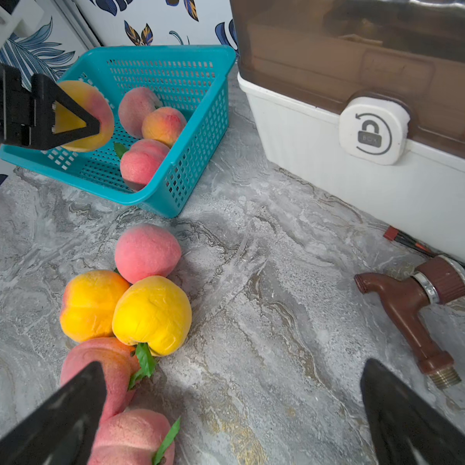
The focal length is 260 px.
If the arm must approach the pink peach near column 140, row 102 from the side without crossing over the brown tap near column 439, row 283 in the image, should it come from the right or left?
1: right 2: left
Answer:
2
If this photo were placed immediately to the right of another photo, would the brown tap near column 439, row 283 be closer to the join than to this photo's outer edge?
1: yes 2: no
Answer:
2
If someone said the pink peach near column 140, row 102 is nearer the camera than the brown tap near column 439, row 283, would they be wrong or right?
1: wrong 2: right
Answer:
1
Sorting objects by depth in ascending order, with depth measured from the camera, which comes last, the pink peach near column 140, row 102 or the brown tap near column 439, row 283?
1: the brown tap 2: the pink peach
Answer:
2
